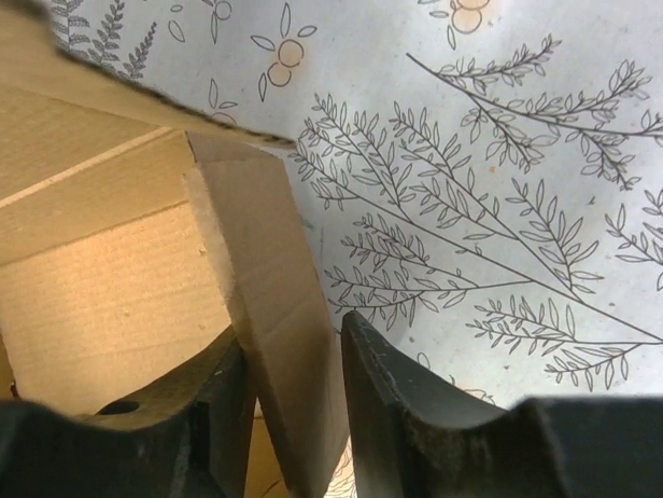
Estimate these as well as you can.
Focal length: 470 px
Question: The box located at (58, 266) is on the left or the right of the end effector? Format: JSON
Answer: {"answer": "left"}

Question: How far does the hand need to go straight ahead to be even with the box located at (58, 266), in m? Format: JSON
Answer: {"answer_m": 0.048}

